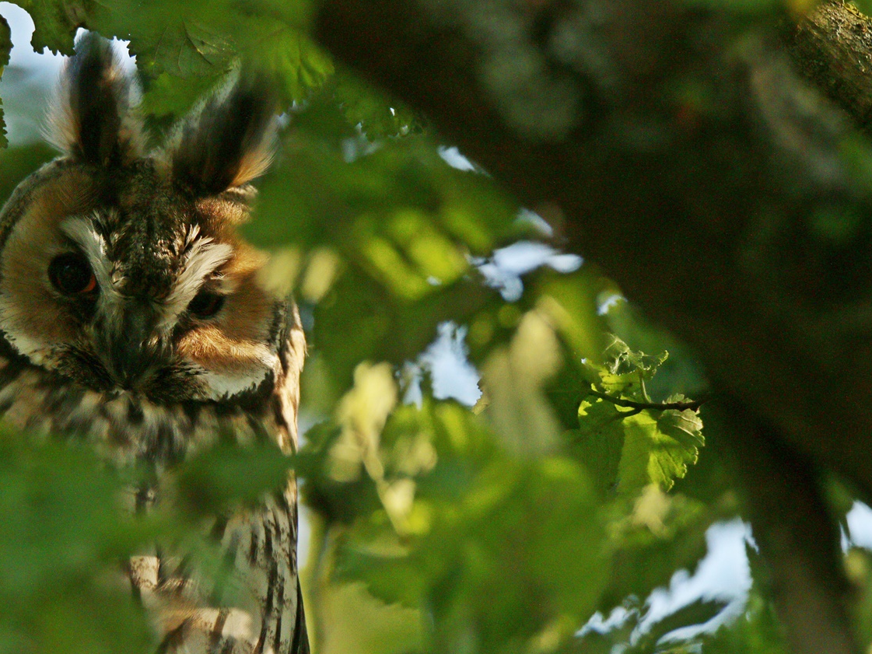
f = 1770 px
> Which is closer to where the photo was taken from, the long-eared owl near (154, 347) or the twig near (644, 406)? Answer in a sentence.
Of the twig near (644, 406) and the long-eared owl near (154, 347), the one nearer the lens is the twig.
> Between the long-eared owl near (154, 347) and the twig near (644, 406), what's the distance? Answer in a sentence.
A string stretched from the long-eared owl near (154, 347) to the twig near (644, 406) would measure 20.2 cm.
